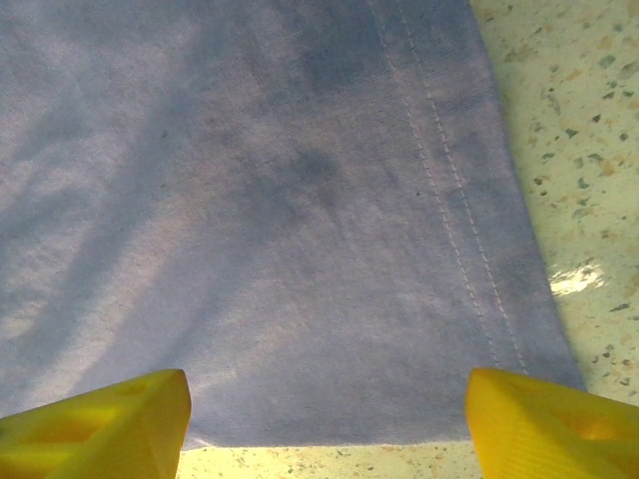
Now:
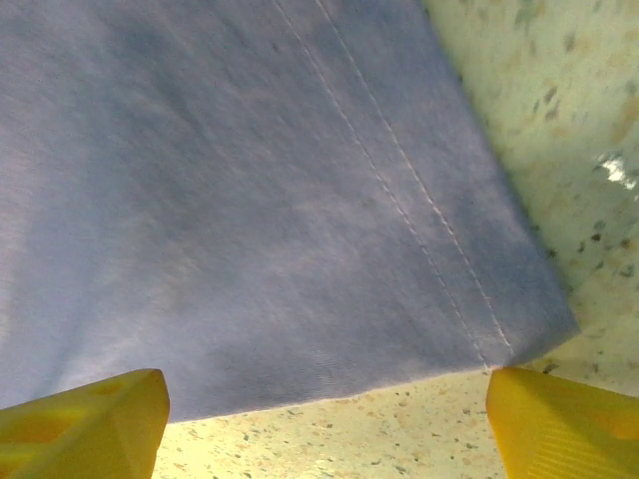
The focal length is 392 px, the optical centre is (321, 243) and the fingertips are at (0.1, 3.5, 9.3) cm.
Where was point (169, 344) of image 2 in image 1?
[260, 380]
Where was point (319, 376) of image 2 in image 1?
[385, 424]
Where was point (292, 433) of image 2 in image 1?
[334, 471]
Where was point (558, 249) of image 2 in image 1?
[581, 359]
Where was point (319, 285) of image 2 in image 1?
[402, 354]
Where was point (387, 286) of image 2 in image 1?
[456, 363]
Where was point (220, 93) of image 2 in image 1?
[367, 211]
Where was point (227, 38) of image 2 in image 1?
[385, 181]
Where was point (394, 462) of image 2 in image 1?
out of view
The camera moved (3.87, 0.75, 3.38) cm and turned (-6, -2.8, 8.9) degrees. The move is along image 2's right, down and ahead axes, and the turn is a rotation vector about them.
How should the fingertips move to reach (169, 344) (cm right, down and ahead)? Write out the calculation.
Same point in image 1: (260, 380)
Lens distortion: small
Corrected for the turn = (260, 380) rotated by (6, 2.8, -8.9) degrees = (299, 341)
Shift in x = 299 - 169 = 130 px
Pixels from centre = 299 - 321 = -22 px
Depth = (focal length * move right - pixels from centre * move ahead) / shift = (392 * 3.87 - (-22) * 3.38) / 130 = (1517.04 - (-74.36)) / 130 = 1591.4 / 130 = 12.2 cm
Right of the camera = (x - centre x) * depth / focal length = (169 - 321) * 12.2 / 392 = -4.7 cm
Down from the camera = (y - centre y) * depth / focal length = (344 - 243) * 12.2 / 392 = 3.1 cm
From the fingertips = (right, down, depth) - fingertips = (-4.7, 3.1, 12.2) - (0.1, 3.5, 9.3) = (-4.8, -0.4, 2.9) cm
Between the fingers? no
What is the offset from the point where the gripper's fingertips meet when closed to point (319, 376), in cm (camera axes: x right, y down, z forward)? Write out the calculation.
Same point in image 1: (385, 424)
Lens distortion: small
Corrected for the turn = (385, 424) rotated by (6, 2.8, -8.9) degrees = (425, 365)
Shift in x = 425 - 319 = 106 px
Pixels from centre = 425 - 321 = 104 px
Depth = (focal length * move right - pixels from centre * move ahead) / shift = (392 * 3.87 - 104 * 3.38) / 106 = (1517.04 - 351.52) / 106 = 1165.52 / 106 = 11.0 cm
Right of the camera = (x - centre x) * depth / focal length = (319 - 321) * 11.0 / 392 = -0.1 cm
Down from the camera = (y - centre y) * depth / focal length = (376 - 243) * 11.0 / 392 = 3.7 cm
From the fingertips = (right, down, depth) - fingertips = (-0.1, 3.7, 11.0) - (0.1, 3.5, 9.3) = (-0.2, 0.2, 1.7) cm
Between the fingers? maybe
